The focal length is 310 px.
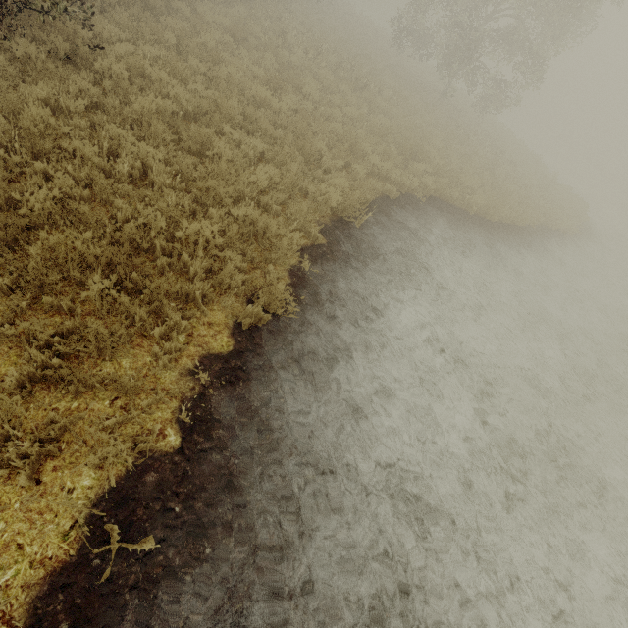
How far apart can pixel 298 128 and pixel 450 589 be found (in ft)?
33.0

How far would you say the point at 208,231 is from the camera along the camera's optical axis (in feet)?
15.4

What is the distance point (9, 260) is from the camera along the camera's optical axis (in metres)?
3.61

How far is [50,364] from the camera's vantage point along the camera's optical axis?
127 inches

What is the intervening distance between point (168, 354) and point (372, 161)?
896 centimetres

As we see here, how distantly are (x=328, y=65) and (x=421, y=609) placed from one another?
19.6 metres

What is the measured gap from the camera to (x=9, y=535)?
2586mm

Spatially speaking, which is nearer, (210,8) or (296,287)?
(296,287)

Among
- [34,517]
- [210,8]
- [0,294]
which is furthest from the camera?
[210,8]

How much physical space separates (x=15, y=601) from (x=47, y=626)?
1.02 ft

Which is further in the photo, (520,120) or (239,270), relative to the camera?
(520,120)

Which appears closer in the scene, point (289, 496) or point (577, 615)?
point (289, 496)

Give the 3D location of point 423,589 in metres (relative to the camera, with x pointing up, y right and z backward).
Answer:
(-3.37, 1.34, -3.85)

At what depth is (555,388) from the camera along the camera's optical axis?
7902 millimetres

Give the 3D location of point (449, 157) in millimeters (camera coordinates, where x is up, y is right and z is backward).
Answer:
(7426, 6448, -14898)

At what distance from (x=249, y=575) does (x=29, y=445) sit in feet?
7.90

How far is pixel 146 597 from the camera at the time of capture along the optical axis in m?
2.75

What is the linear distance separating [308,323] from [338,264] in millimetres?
1932

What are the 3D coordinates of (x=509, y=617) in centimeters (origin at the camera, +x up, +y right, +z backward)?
(-398, 256, -411)

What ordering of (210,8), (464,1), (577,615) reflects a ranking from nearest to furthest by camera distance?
(577,615), (210,8), (464,1)

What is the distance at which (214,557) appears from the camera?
10.2 feet

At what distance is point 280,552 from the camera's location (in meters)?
3.39

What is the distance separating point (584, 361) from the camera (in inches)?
372
